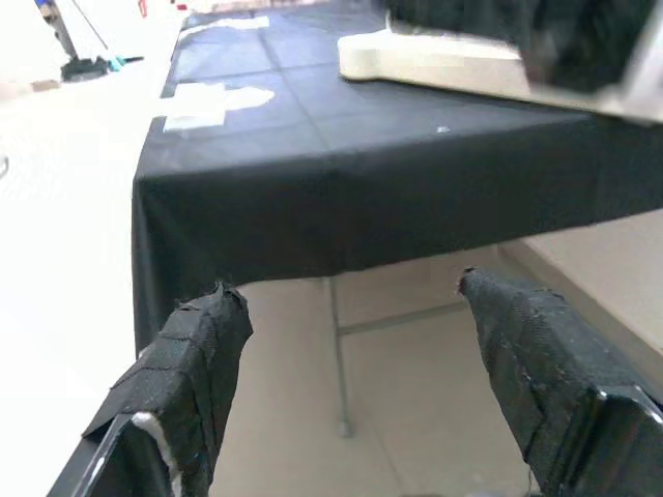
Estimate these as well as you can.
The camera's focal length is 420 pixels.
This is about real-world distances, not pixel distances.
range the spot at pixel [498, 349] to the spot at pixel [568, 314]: 1.7 centimeters
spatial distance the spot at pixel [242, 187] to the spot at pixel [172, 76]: 32.7 centimeters
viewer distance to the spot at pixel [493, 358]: 8.9 centimeters
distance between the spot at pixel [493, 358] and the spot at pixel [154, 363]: 6.7 centimeters
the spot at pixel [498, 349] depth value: 8.6 centimeters
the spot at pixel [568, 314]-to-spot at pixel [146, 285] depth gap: 21.8 centimeters
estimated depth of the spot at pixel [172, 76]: 53.7 centimeters
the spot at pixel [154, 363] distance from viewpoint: 7.0 centimeters
